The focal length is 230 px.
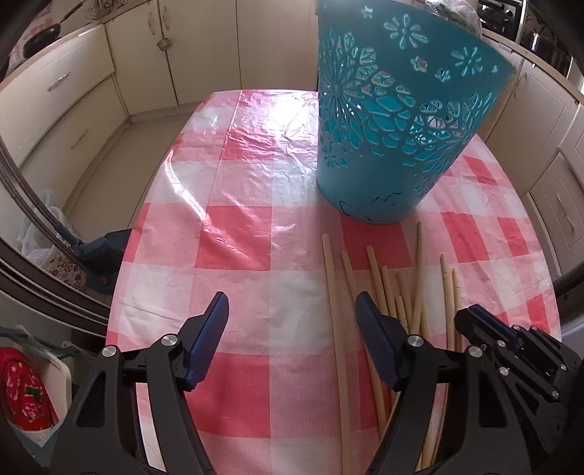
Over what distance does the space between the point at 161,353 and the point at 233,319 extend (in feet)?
0.244

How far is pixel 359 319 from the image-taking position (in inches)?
4.30

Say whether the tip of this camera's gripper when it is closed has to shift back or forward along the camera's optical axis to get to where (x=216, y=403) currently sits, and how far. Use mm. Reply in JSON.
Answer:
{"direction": "back", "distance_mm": 27}

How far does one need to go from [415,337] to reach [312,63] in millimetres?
1105

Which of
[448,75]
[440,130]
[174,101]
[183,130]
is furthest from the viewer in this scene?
[174,101]

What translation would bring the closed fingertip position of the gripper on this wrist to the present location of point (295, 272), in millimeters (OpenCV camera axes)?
(4, -10, 24)

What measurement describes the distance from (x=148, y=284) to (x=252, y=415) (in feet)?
0.379

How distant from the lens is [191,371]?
2.40 inches

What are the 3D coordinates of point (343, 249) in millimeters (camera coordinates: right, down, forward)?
(40, 9, 166)

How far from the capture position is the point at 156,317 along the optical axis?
12.8cm

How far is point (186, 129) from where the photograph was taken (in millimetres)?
235

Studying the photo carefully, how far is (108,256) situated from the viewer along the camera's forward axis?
0.386 meters

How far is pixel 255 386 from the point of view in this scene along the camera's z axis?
0.113m

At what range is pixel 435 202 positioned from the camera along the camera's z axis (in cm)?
19.7

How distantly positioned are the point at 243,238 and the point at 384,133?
12.0cm

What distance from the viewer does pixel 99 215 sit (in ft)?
2.263

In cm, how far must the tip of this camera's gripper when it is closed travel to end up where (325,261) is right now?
4.2

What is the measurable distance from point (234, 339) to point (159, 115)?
139.3 centimetres

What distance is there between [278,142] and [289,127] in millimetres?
34

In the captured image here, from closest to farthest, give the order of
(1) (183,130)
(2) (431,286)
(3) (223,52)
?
1. (2) (431,286)
2. (1) (183,130)
3. (3) (223,52)

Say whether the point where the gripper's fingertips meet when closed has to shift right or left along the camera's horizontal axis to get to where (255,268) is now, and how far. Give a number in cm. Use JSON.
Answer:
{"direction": "left", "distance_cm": 2.4}

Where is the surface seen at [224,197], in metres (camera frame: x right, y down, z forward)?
(-0.057, -0.034, 0.184)

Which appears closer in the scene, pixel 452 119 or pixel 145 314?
pixel 452 119

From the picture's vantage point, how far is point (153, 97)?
2.937 ft

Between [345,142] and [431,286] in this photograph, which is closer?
[345,142]

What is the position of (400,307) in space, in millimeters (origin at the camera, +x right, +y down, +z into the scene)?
(78, 50, 141)
